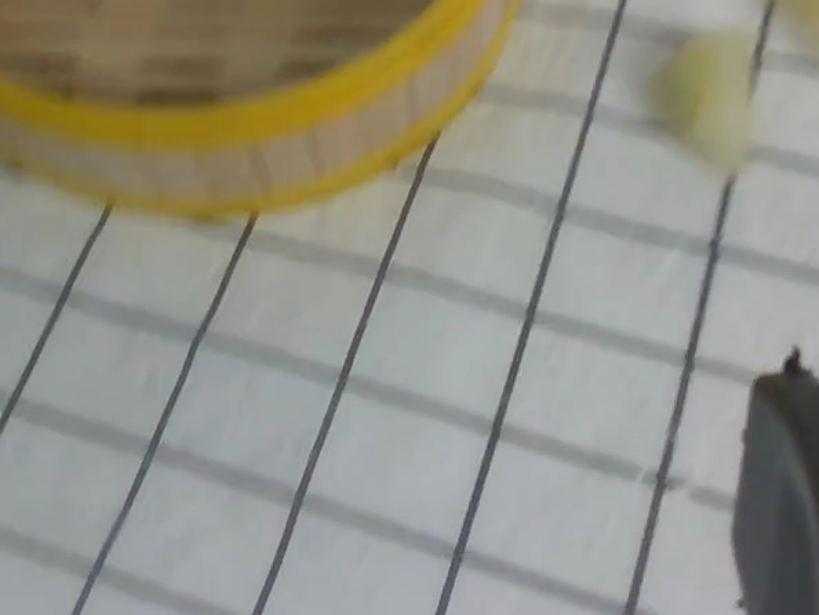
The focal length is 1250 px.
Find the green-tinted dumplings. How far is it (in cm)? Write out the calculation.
Location: (710, 84)
Edges: (700, 32), (700, 159)
Apparent size = 159 − 32 = 127 px
True size ≈ 4.2 cm
Distance from the camera = focal length × true size ÷ apparent size = 1250 × 4.2 ÷ 127 = 41.3 cm
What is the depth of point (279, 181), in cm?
39.9
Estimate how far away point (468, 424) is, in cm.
37.2
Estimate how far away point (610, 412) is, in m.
0.370
